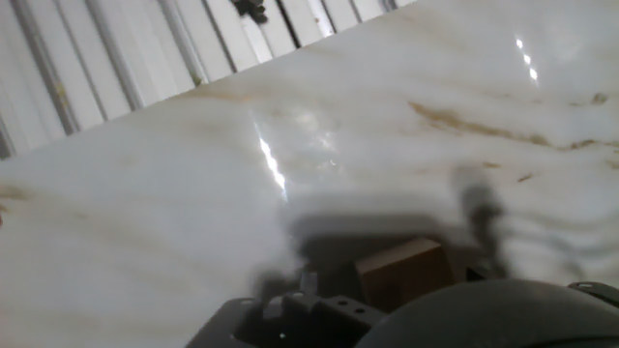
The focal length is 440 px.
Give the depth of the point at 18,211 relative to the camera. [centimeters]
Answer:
28.1 cm
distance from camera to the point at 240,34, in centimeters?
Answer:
29.4 cm
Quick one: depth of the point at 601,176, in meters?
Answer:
0.298 m
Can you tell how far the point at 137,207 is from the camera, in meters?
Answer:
0.285 m
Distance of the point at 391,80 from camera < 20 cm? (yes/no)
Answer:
no
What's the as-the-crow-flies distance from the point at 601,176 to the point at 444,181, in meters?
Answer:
0.107 m
